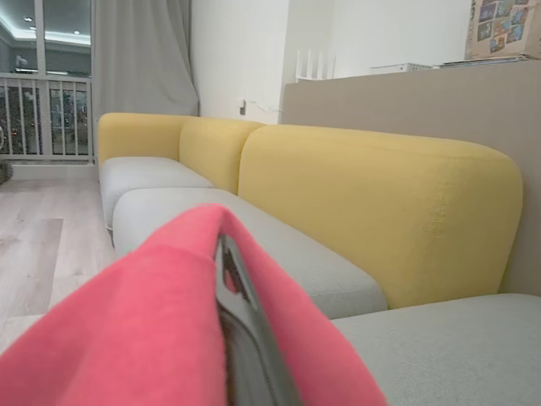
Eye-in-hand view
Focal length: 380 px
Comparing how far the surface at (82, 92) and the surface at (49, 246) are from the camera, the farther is the surface at (82, 92).
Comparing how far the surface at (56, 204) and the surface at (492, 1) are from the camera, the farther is the surface at (56, 204).
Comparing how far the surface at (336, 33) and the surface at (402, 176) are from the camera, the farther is the surface at (336, 33).
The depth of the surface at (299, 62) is 2.13 meters.
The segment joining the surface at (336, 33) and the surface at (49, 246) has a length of 1.90 meters.
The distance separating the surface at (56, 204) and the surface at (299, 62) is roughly 1.89 meters.
